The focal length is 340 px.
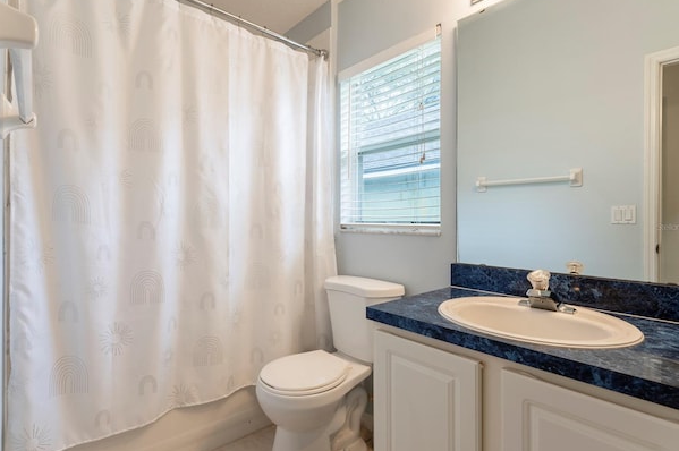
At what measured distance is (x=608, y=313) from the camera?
1.08 m

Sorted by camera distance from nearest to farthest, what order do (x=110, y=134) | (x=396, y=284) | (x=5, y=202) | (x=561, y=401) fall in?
(x=561, y=401), (x=5, y=202), (x=110, y=134), (x=396, y=284)

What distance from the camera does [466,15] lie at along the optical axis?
4.73ft

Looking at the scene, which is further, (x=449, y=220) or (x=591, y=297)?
(x=449, y=220)

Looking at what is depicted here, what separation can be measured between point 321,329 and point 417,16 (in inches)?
66.6

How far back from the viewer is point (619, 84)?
3.54 feet

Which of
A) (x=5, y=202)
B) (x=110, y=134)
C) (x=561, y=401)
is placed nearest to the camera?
(x=561, y=401)

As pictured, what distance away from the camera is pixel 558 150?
1.20 metres

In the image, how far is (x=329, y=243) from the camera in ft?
6.46

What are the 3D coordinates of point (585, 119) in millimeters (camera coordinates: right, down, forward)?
(827, -357, 1145)

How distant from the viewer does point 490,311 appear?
1190 mm

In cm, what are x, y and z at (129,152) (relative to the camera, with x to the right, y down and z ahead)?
(-86, -30, 137)

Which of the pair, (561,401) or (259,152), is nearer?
(561,401)

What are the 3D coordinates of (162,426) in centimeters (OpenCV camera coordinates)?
(-80, 91, 150)

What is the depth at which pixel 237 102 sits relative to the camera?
65.5 inches

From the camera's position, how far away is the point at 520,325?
1.14 m

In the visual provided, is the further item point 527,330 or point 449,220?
point 449,220

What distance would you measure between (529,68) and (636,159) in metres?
0.49

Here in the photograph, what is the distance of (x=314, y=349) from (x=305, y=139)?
123 cm

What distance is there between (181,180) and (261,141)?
45cm

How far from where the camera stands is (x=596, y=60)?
112 centimetres

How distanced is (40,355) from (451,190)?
1715mm

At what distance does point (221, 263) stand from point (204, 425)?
80cm
